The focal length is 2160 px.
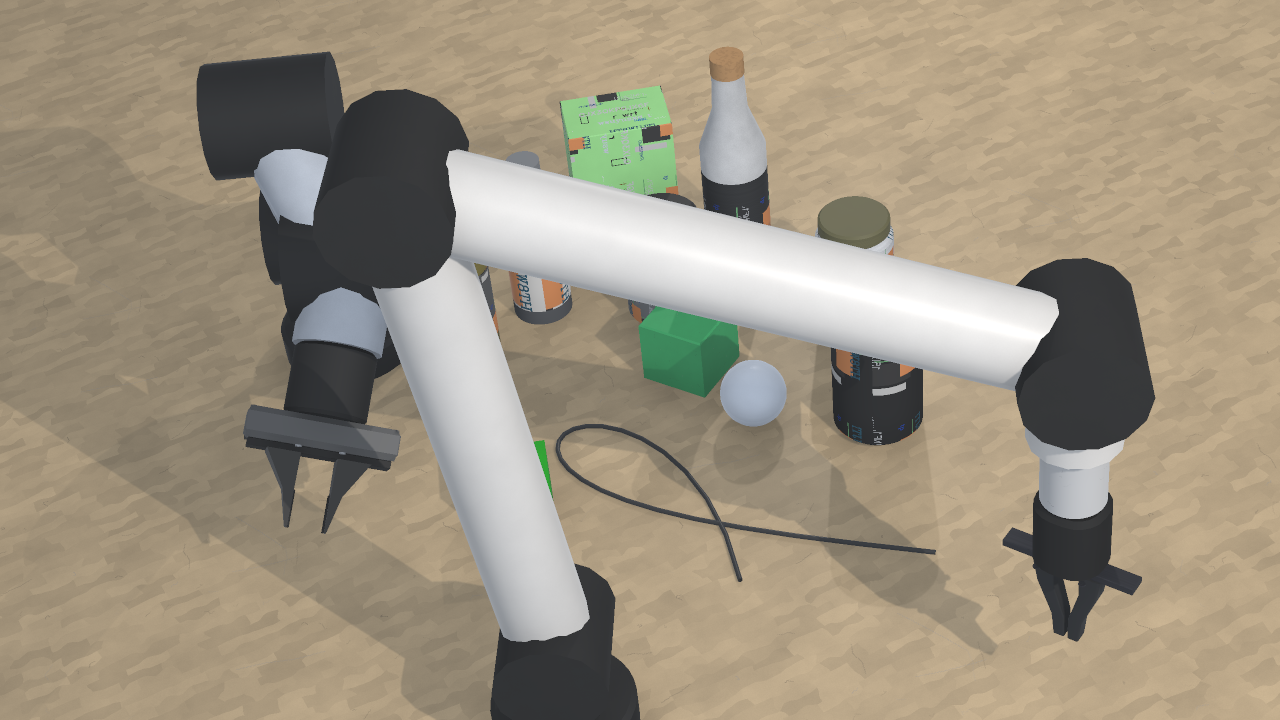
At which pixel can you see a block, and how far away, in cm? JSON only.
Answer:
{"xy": [687, 350], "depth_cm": 185.4}

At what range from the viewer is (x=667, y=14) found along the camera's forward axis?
237.4cm

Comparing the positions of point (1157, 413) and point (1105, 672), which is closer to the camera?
point (1105, 672)

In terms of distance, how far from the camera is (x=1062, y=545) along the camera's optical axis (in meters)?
1.434

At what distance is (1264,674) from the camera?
159.2 cm

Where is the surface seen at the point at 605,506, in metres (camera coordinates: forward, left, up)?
(1.789, 0.029, -0.122)

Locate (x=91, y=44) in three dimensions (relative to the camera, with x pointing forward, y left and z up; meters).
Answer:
(2.432, 0.619, 0.356)

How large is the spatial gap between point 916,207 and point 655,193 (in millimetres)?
282

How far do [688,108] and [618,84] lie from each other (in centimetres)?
9.2

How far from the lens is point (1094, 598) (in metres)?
1.472

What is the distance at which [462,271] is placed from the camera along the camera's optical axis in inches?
51.86

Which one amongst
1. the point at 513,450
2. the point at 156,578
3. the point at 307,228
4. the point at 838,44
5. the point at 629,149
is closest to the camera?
the point at 513,450

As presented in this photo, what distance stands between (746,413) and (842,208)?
203mm

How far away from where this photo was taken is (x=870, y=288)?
1.305m

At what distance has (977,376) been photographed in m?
1.334

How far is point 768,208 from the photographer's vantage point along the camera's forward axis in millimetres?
1966

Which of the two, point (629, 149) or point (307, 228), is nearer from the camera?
point (307, 228)

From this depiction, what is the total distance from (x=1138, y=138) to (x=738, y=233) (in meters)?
0.937
